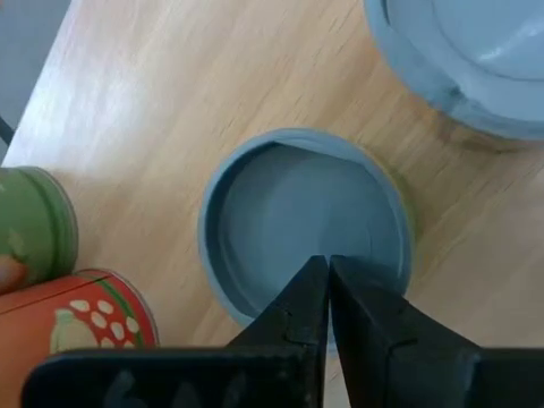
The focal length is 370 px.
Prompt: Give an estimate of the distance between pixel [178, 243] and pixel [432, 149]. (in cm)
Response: Roughly 10.9 centimetres.

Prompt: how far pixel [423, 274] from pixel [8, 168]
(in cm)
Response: Roughly 19.4 centimetres.

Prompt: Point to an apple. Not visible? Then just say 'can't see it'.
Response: can't see it

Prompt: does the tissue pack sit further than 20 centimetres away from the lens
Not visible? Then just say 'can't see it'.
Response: can't see it

